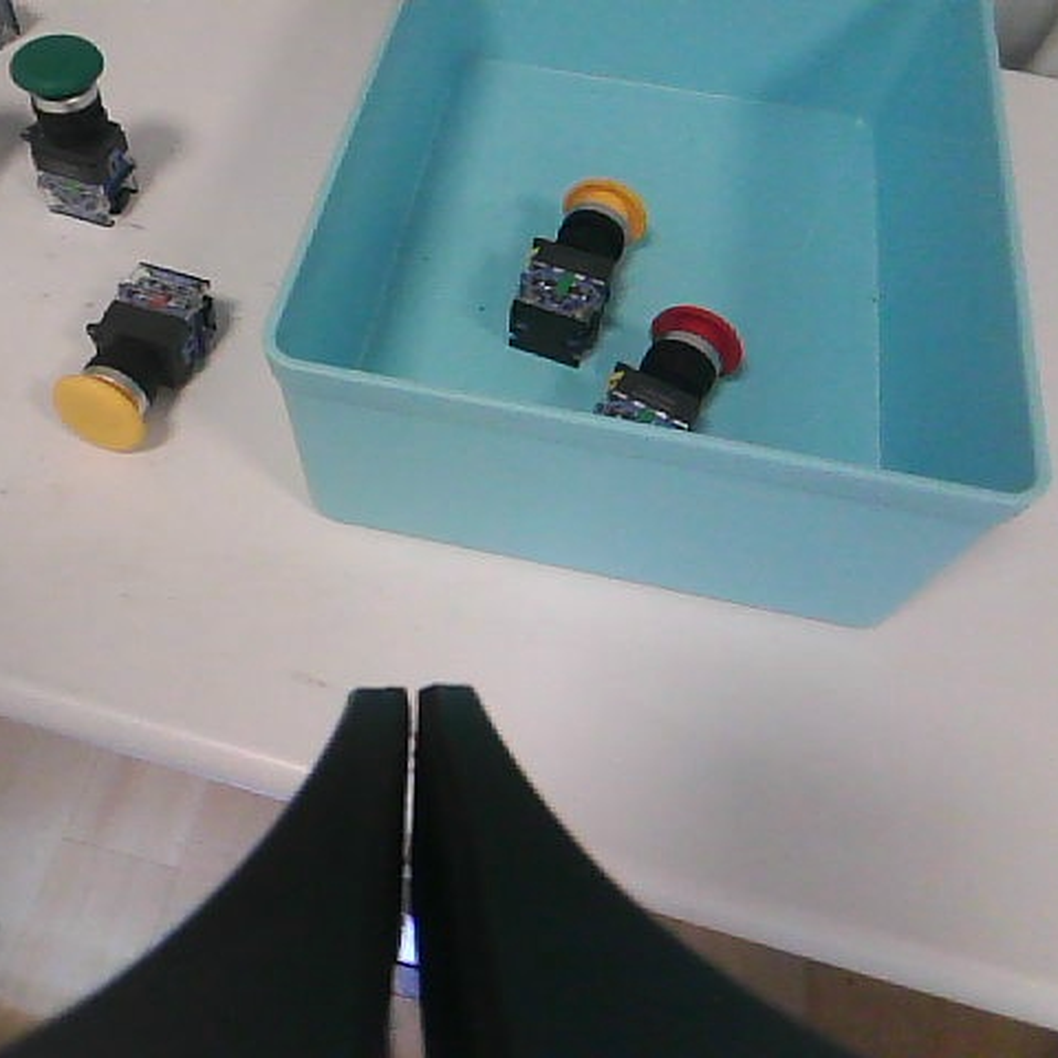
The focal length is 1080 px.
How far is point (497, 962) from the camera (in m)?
0.07
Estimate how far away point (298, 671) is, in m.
0.39
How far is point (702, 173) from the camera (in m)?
0.54
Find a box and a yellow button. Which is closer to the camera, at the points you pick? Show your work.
Box: at (814, 148), depth ≈ 54.6 cm
Yellow button: at (93, 406), depth ≈ 41.9 cm
Comparison: 41.9 < 54.6
Closer: yellow button
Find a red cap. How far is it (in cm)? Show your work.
Location: (686, 318)
Opposite edges: (662, 313), (743, 357)
Size in the image = √((743 − 662)² + (357 − 313)²) = 92 px
Physical size ≈ 3.8 cm
Depth = focal length × physical size / size in the image = 1080 × 3.8 / 92 = 44.6 cm
